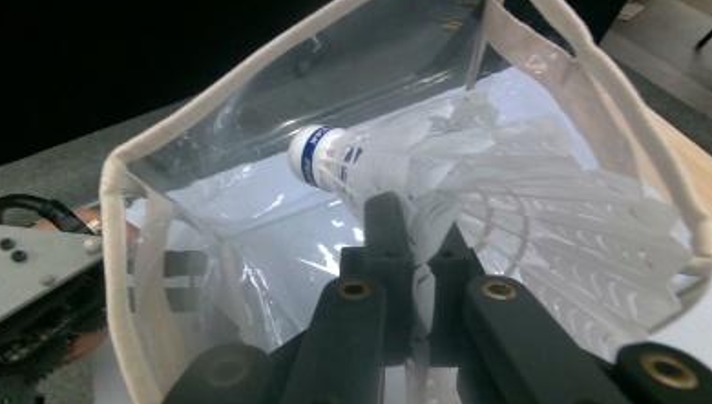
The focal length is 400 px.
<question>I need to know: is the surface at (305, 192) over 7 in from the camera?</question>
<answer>yes</answer>
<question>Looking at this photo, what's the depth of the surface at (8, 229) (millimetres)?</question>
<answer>160 mm</answer>
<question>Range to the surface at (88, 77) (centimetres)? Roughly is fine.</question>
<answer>110 cm</answer>
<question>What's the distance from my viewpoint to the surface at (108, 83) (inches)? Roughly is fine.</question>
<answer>45 in</answer>
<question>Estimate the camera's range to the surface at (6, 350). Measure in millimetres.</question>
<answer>182 mm</answer>
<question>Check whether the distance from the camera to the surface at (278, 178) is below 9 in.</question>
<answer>no</answer>
